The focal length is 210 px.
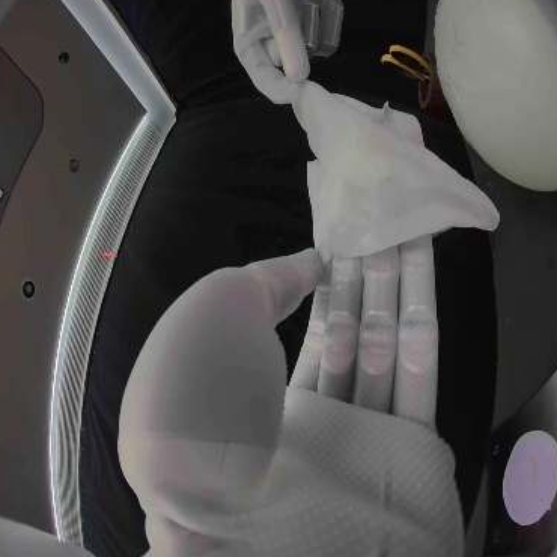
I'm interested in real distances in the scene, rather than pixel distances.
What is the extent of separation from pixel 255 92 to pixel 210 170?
18.14 inches

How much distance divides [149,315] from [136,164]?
0.825m

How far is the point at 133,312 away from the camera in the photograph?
35.76 inches

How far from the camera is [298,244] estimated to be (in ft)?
2.307

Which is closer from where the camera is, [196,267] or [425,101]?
[425,101]

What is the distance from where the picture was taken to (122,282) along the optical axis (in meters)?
0.995

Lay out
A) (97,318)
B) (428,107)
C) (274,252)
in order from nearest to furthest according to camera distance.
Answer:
1. (428,107)
2. (274,252)
3. (97,318)

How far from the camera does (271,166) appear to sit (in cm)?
82.7

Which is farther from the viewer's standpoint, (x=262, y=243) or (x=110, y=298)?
(x=110, y=298)

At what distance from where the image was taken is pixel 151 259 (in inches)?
37.27

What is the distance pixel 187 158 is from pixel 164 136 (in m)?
0.408

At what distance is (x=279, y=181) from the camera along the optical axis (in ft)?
2.605

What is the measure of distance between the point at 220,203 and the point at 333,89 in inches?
27.55

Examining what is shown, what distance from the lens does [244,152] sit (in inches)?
35.39

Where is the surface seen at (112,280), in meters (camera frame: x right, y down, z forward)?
(-1.046, -0.005, 1.040)

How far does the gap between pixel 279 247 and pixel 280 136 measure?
44.8 cm

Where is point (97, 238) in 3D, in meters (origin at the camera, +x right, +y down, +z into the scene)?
(-1.077, -0.209, 0.932)

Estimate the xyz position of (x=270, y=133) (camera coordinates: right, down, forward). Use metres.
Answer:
(-0.038, -0.548, 0.879)

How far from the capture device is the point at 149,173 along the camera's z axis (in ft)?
3.834

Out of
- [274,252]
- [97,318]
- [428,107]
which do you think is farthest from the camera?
[97,318]

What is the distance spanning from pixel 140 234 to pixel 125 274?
0.210 m

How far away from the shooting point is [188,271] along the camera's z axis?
839 millimetres
